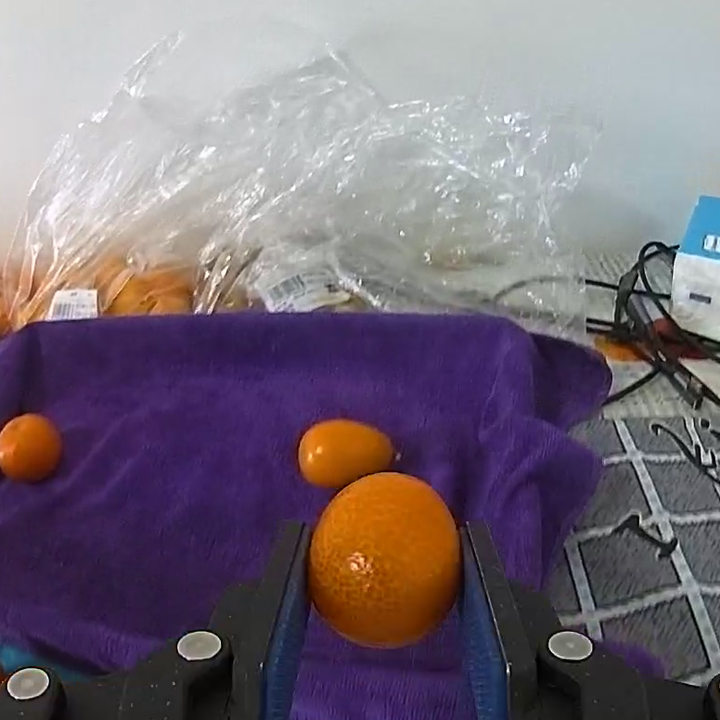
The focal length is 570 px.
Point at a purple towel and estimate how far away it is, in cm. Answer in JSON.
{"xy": [169, 495], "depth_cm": 26.5}
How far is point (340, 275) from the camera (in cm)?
35.0
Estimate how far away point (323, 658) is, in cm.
19.6
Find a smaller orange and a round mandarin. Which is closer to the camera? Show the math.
Smaller orange: pixel (30, 445), depth ≈ 26.6 cm
Round mandarin: pixel (385, 541), depth ≈ 10.3 cm
Comparison: 10.3 < 26.6
Answer: round mandarin
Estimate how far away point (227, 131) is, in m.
0.374
